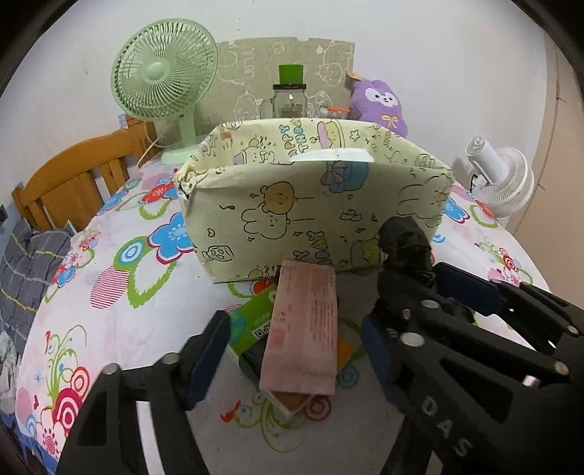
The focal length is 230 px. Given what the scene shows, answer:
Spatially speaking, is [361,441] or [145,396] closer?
[145,396]

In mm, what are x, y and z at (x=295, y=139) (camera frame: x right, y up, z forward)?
(1, 133, 235)

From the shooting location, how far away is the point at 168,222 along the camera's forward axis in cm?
24.6

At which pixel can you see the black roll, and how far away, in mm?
(403, 245), 110 mm

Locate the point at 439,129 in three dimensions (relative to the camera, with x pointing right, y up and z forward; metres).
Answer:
(0.490, 0.424, 0.553)

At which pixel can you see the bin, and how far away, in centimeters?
(310, 212), 13.7 centimeters

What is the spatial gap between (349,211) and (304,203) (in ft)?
0.100

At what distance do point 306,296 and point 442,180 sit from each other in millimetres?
125

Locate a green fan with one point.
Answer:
(162, 79)

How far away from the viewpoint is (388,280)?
11.1 centimetres

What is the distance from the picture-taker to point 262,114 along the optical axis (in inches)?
20.04

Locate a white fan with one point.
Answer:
(502, 175)

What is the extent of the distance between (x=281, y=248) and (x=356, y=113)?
493 millimetres

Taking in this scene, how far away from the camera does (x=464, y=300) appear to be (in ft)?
0.341

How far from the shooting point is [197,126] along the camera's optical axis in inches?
19.83

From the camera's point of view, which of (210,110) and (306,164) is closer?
(306,164)

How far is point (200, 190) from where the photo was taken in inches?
4.39

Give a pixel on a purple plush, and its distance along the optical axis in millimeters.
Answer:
(380,104), 417 millimeters

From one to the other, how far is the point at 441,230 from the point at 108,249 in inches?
16.40

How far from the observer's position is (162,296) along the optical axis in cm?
16.9

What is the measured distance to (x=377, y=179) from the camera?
0.123 metres

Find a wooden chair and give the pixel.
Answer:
(73, 183)

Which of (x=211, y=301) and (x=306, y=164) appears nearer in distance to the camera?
(x=306, y=164)
